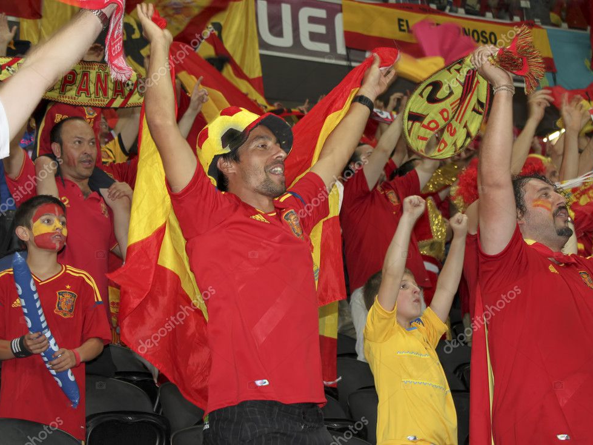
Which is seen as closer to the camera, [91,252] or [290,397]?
[290,397]

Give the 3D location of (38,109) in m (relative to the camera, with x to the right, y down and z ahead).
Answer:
(-1.65, -0.72, 4.84)

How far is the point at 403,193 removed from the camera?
5183mm

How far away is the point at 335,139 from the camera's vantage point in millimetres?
3219

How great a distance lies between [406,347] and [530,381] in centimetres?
79

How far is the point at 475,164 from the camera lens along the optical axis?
4433 millimetres

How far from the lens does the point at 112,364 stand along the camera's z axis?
369 centimetres

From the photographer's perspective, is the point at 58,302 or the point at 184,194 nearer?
the point at 184,194

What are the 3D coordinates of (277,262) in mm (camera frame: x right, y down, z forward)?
(-65, 132, 2522)

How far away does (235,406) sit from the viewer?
2315mm

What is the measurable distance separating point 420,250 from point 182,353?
2.85 meters

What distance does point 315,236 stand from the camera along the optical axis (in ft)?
10.5

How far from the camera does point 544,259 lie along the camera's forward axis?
116 inches

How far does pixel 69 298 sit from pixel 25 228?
0.41 m

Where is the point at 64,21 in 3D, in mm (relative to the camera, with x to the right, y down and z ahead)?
(-2198, -1902, 7169)

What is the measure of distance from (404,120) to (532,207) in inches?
28.0

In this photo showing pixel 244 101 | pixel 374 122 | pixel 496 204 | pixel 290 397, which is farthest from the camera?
pixel 374 122

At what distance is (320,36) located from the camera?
27.7 ft

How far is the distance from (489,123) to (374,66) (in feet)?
2.70

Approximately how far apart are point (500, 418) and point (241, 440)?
3.41ft

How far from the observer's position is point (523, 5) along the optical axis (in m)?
9.26

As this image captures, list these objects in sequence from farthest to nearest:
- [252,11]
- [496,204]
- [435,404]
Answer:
[252,11], [435,404], [496,204]

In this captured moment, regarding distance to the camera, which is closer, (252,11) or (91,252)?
(91,252)
